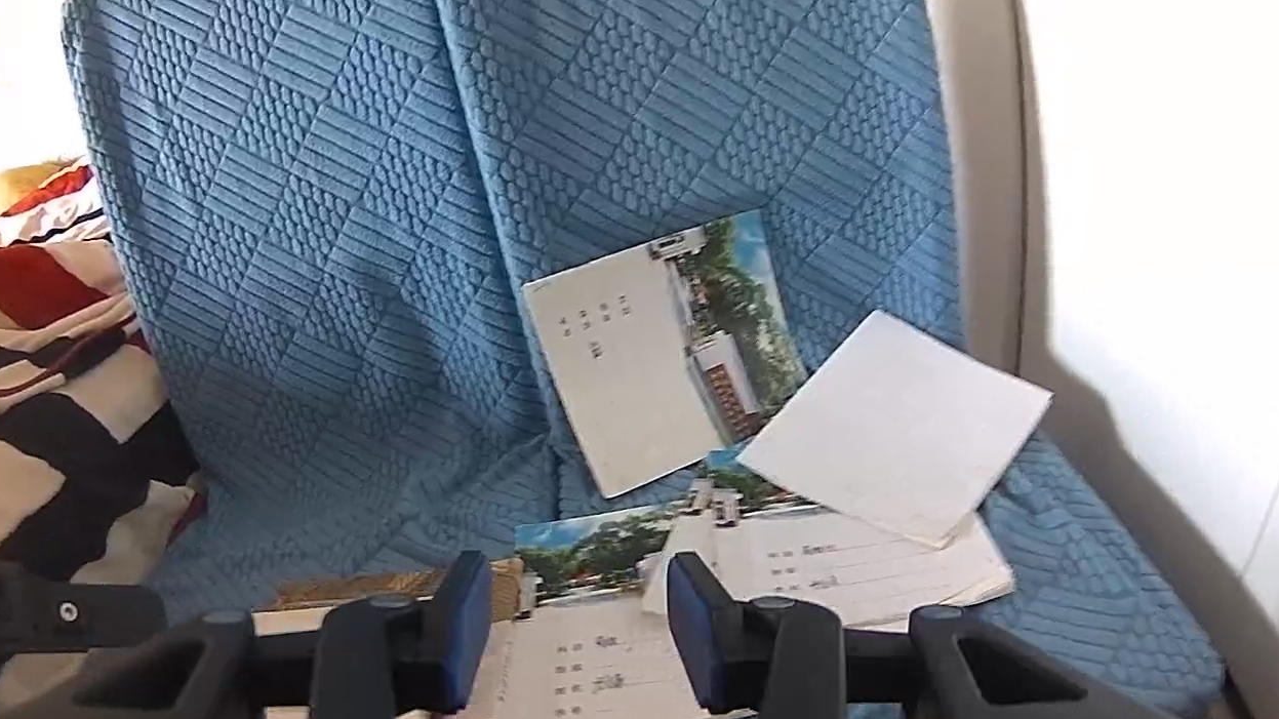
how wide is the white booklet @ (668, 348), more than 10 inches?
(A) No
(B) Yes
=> A
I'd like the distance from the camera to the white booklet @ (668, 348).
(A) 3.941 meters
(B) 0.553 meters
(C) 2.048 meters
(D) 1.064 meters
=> B
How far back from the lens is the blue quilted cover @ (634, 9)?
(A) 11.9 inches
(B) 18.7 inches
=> B
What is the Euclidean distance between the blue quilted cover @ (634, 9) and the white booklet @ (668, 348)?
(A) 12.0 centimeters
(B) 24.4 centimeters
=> B
